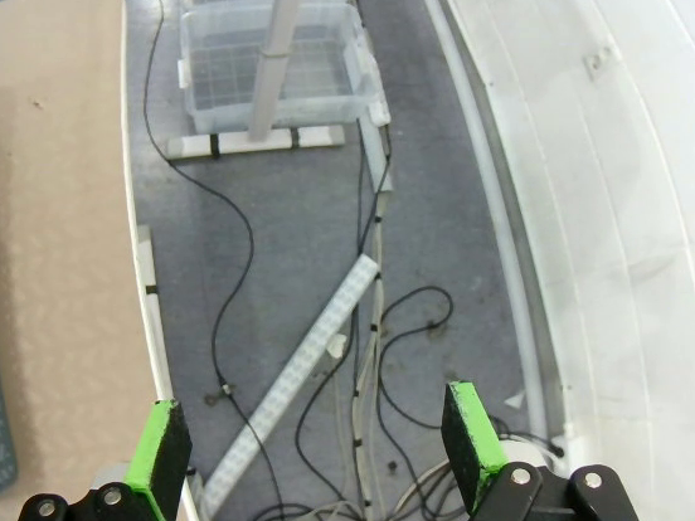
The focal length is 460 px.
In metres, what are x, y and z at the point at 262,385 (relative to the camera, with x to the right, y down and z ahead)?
(-0.220, 0.324, 1.144)

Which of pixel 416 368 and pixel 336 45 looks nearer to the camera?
pixel 416 368

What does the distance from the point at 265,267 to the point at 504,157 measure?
83.2 cm

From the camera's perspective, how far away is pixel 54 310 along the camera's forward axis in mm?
266

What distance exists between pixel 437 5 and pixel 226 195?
1.088m

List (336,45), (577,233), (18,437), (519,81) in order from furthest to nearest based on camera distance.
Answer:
1. (336,45)
2. (519,81)
3. (577,233)
4. (18,437)

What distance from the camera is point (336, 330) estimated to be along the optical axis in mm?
1210

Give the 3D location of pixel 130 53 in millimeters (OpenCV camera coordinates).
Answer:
(-677, -662, 1234)

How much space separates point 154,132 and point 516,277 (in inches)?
46.18

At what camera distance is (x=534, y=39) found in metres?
1.157

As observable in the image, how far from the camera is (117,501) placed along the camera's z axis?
8.4cm

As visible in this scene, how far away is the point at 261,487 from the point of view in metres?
1.076

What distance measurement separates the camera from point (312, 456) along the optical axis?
44.32 inches

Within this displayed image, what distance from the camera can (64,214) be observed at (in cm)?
28.0

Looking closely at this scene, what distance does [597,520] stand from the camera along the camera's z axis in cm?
7.0

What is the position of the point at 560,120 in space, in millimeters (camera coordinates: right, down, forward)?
(586, -391, 1131)

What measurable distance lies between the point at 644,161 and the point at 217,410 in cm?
121.1

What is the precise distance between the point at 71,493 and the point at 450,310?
117.5 centimetres

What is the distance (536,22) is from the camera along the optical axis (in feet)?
3.681

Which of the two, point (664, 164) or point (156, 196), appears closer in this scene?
point (664, 164)

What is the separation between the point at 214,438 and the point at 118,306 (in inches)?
36.70

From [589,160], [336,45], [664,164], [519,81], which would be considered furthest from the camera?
[336,45]
